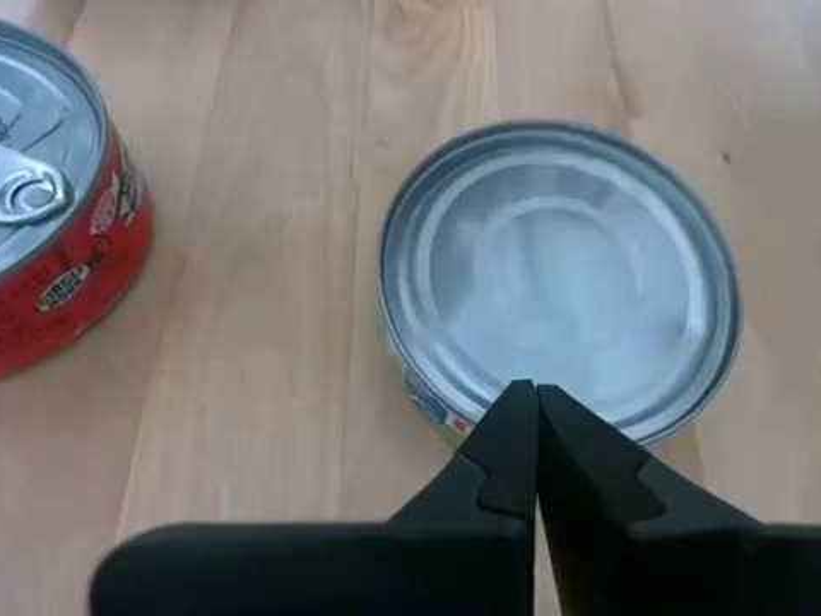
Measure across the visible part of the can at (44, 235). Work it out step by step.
Physical span ≈ 6.6 cm
Edge pixels: (44, 41), (44, 358)
Apparent span = 358 - 41 = 317 px
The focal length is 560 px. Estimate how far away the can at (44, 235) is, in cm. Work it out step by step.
Distance from the camera = focal length × physical span / apparent span = 560 × 6.6 / 317 = 11.7 cm
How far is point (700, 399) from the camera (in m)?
0.11
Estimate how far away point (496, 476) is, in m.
0.07
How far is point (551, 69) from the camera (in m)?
0.18
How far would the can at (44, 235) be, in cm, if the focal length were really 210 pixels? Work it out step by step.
Distance from the camera = focal length × physical span / apparent span = 210 × 6.6 / 317 = 4.4 cm
